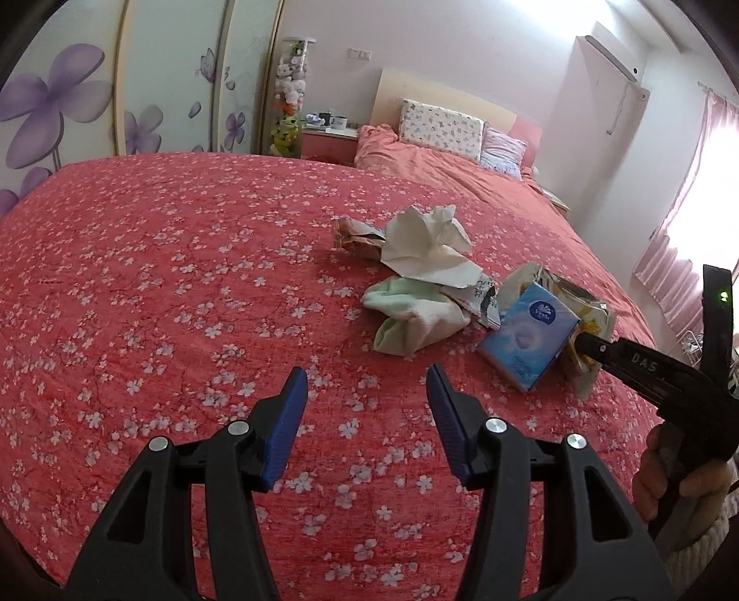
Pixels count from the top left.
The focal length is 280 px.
Comparing the blue tissue pack at 529,335 and the spot at 161,121, the smaller distance from the camera belongs to the blue tissue pack at 529,335.
Seen from the camera, the wide bed at 153,287 lies further off than the spot at 257,450 by about 10.7 cm.
The camera is separated from the pale green cloth at 411,315 by 16.2 cm.
The straight-line distance between the wide bed at 153,287 and the spot at 451,202 is 41.4 cm.
